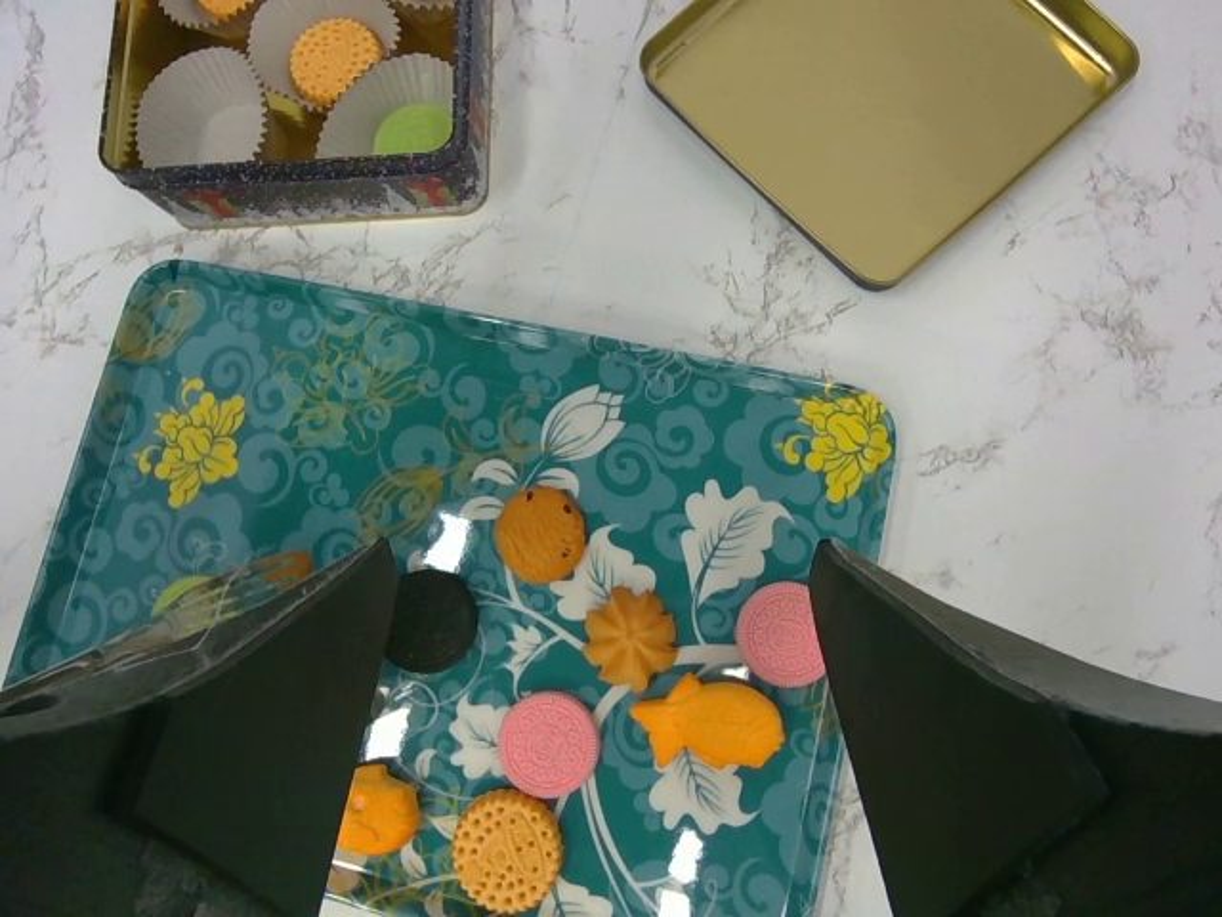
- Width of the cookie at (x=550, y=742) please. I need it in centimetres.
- 4.3 cm
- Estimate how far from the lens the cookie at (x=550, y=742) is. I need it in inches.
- 12.7 in
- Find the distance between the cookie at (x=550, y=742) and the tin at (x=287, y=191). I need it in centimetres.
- 28.1 cm
